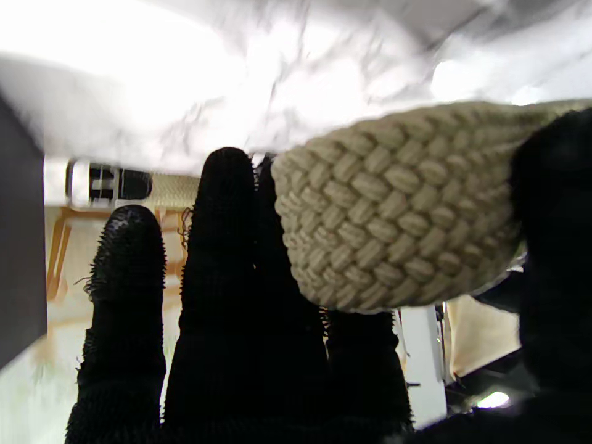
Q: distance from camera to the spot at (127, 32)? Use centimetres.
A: ~13.9 cm
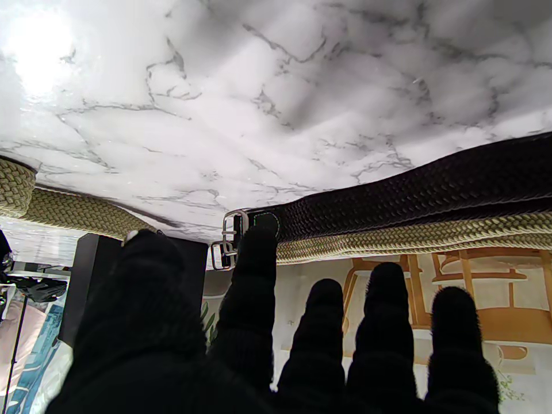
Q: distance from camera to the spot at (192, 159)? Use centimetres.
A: ~20.8 cm
